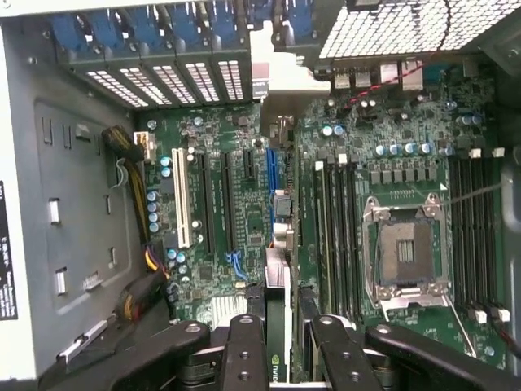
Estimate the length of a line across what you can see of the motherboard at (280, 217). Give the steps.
Physical span ≈ 31.5 cm
Opposite edges: (149, 219), (499, 216)
Span in pixels = √((499 − 149)² + (219 − 216)²) = 350 px
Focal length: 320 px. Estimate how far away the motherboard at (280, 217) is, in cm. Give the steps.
Distance = focal length × physical span ÷ span in pixels = 320 × 31.5 ÷ 350 = 28.8 cm
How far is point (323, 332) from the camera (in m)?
0.099
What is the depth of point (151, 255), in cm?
25.9
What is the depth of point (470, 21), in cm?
20.2
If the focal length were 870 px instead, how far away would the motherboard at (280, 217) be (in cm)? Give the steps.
Distance = focal length × physical span ÷ span in pixels = 870 × 31.5 ÷ 350 = 78.3 cm
